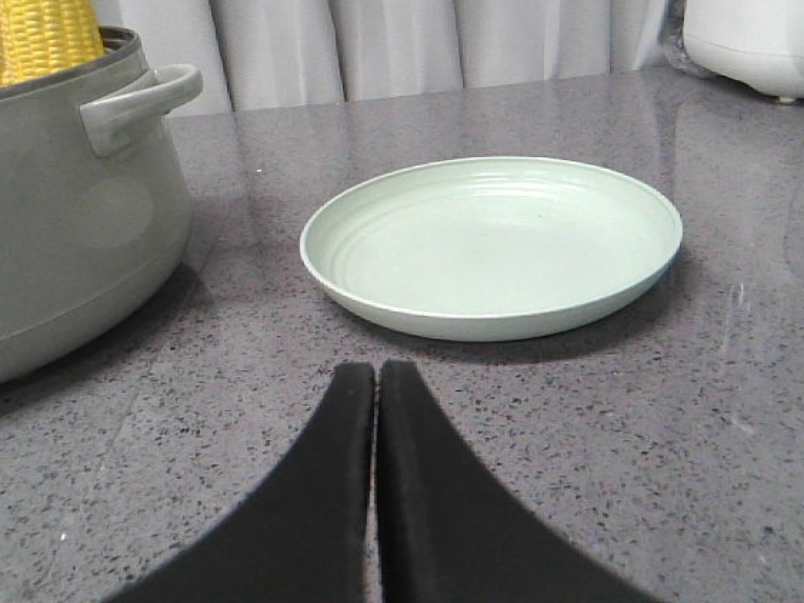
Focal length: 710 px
Would the pot @ (37, 246) appear on the left or right if this photo were shown unmirrored?
1: right
2: left
=> 2
Pushing the pot @ (37, 246) from its left side in the image, would it travel toward the middle or the edge of the photo?
1: the middle
2: the edge
=> 1
